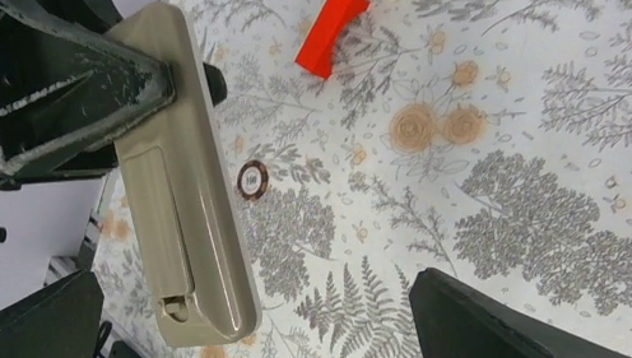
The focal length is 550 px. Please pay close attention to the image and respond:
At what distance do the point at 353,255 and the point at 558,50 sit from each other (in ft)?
0.70

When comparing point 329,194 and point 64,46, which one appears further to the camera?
point 329,194

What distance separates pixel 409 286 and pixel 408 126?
0.413ft

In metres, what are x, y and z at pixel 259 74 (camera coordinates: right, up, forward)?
(-0.058, 0.105, 0.560)

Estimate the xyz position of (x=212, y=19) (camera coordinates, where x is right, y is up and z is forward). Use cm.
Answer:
(-11.7, 17.7, 61.6)

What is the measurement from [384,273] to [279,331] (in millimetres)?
123

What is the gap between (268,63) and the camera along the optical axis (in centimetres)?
55.6

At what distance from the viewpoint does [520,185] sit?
1.297ft

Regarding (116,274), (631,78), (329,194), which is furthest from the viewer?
(116,274)

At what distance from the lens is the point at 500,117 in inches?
16.14

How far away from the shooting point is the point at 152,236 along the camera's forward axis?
20.7cm

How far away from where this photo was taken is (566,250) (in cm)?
37.2

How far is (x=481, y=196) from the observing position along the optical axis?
0.41 m

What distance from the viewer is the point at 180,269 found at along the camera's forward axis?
20.0 centimetres

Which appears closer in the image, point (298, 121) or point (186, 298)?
point (186, 298)

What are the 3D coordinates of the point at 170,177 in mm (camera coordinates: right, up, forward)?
(-55, 0, 203)

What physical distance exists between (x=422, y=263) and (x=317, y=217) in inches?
4.23

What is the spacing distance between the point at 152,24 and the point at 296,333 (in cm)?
35.0

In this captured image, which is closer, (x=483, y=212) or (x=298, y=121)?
(x=483, y=212)

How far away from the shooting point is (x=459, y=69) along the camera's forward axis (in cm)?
43.4

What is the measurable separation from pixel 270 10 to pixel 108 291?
0.40 m

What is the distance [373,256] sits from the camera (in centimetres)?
45.5

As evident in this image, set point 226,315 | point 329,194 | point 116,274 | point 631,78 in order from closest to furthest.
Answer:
point 226,315
point 631,78
point 329,194
point 116,274
